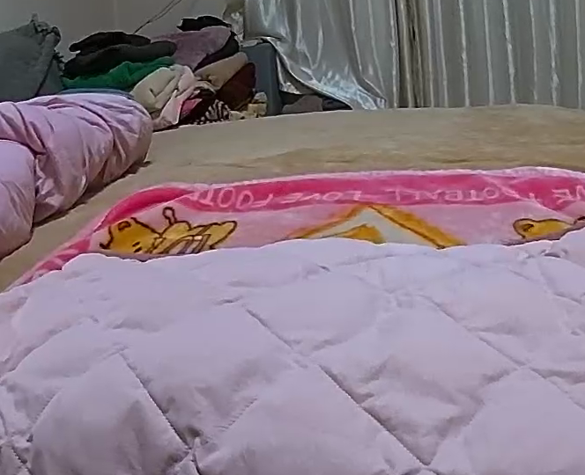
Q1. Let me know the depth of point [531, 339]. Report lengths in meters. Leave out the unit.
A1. 0.245

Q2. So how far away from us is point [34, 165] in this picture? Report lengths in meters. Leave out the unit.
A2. 1.035

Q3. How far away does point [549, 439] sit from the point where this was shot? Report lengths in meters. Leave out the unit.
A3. 0.185

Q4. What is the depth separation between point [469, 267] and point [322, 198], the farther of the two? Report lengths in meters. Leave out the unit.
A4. 0.520

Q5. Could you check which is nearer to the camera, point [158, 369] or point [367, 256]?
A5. point [158, 369]

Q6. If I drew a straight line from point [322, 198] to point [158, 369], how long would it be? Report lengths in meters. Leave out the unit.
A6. 0.619

